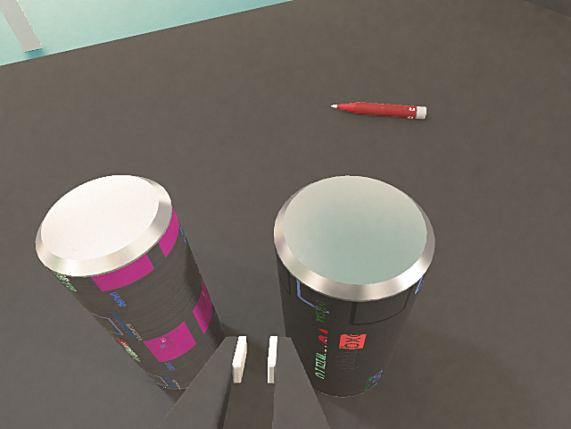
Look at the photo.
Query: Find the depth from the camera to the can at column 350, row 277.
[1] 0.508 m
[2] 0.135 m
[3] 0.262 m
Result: 2
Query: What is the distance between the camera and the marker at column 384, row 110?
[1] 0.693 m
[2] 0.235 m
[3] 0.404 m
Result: 3
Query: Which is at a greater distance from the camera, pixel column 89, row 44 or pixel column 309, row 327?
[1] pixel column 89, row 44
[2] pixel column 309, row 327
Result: 1
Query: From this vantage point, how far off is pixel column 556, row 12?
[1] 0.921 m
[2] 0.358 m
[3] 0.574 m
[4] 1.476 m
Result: 3
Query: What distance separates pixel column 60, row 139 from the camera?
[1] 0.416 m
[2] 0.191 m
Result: 1
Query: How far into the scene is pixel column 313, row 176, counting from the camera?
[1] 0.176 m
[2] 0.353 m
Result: 2
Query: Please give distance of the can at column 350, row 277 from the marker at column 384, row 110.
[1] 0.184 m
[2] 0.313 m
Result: 2
